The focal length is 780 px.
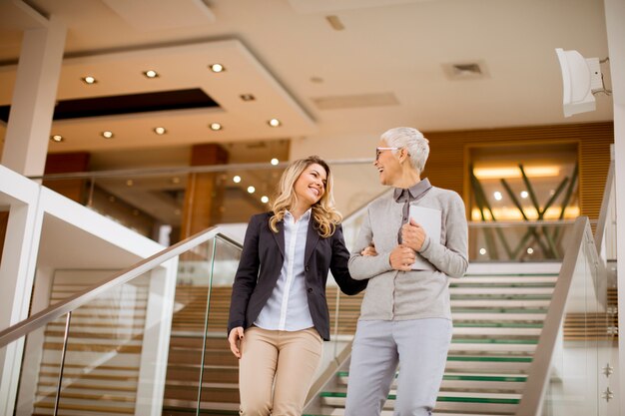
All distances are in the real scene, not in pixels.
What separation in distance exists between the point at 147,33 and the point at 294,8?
2.07 metres

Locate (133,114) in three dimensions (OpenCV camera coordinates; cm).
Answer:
(-256, -134, 1118)

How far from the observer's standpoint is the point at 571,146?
37.0 feet

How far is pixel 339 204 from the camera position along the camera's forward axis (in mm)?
8344

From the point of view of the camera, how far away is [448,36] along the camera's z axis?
876 centimetres

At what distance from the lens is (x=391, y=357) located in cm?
299

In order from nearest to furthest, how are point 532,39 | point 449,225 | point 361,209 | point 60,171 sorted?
point 449,225 → point 361,209 → point 532,39 → point 60,171

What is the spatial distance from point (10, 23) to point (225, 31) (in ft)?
7.76

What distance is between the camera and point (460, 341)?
20.3 ft

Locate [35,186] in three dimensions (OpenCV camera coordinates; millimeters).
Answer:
(-2352, -187, 6652)

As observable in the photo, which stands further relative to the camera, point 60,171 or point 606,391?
point 60,171

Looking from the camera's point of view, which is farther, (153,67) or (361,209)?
(153,67)

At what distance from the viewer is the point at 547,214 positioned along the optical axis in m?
11.0

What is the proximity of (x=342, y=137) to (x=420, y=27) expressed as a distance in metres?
3.78

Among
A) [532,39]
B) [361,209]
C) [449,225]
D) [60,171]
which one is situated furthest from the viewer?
[60,171]

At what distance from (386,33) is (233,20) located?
173cm

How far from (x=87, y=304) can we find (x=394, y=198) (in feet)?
5.12

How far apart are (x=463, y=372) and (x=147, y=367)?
224cm

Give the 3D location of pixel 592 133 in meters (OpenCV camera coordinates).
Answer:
(3.95, -1.06, 11.04)

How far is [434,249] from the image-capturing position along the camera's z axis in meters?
2.98

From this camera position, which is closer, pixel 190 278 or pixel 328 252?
pixel 328 252

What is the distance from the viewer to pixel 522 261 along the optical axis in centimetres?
876

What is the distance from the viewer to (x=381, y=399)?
299cm
